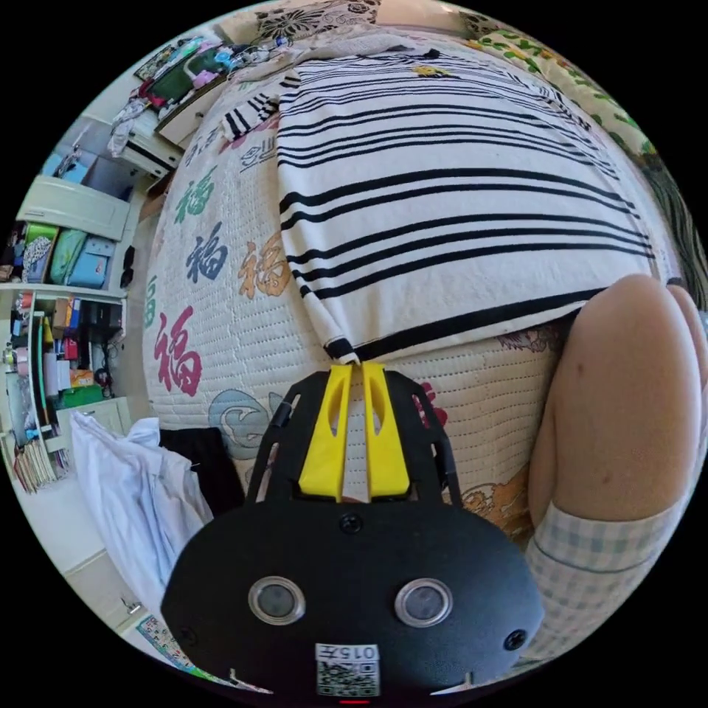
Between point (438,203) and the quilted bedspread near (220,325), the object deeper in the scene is the quilted bedspread near (220,325).
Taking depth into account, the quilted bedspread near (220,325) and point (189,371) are 80 mm apart.
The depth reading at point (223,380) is 196 mm.
